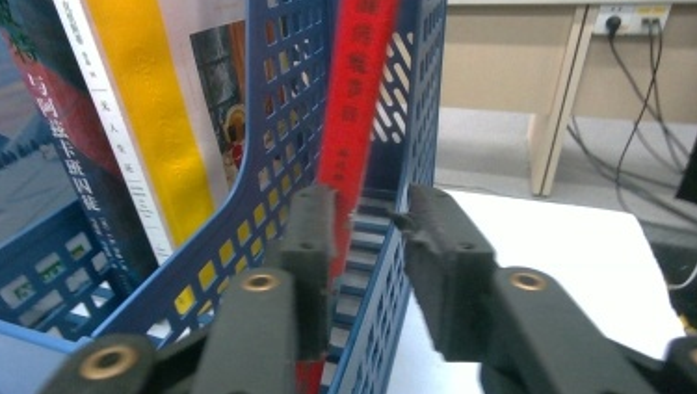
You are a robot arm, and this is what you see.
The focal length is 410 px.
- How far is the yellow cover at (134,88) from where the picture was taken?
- 181 mm
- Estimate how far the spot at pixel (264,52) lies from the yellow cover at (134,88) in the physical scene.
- 68 mm
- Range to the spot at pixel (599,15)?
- 1141 mm
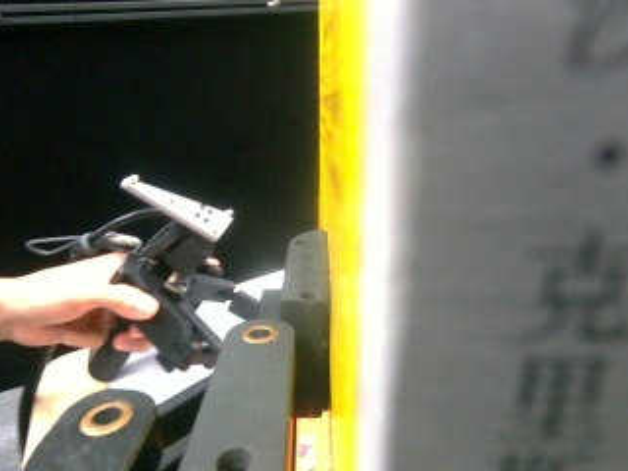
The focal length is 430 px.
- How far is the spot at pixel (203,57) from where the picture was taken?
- 1085 mm
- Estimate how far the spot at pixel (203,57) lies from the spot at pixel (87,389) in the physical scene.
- 932 mm
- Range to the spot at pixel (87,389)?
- 363 mm
